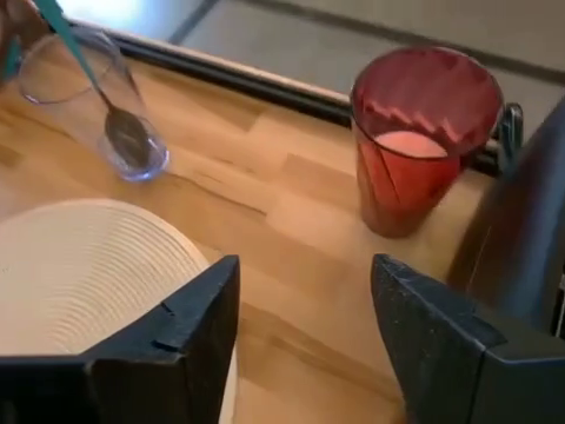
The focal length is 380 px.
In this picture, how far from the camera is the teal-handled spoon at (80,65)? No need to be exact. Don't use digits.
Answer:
Thirty-three centimetres.
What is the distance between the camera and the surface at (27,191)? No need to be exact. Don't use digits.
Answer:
Forty-six centimetres.
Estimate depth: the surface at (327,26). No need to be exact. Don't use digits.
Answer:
One hundred seventy centimetres.
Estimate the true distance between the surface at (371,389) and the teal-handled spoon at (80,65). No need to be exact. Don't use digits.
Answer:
Thirty-seven centimetres.
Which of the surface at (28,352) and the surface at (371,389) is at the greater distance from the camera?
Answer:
The surface at (28,352).
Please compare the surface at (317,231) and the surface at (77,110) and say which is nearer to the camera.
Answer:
The surface at (77,110).
